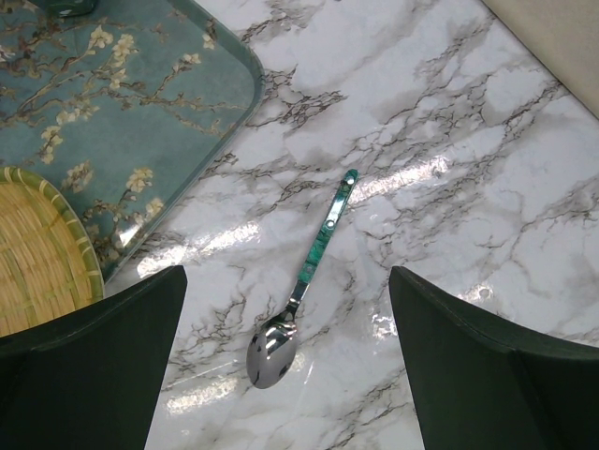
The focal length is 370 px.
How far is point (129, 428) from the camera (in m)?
0.103
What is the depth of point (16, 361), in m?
0.063
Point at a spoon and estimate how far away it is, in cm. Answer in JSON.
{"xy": [273, 346], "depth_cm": 31.5}
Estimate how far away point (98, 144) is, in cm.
33.4
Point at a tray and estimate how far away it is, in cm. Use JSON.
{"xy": [124, 97], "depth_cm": 33.9}
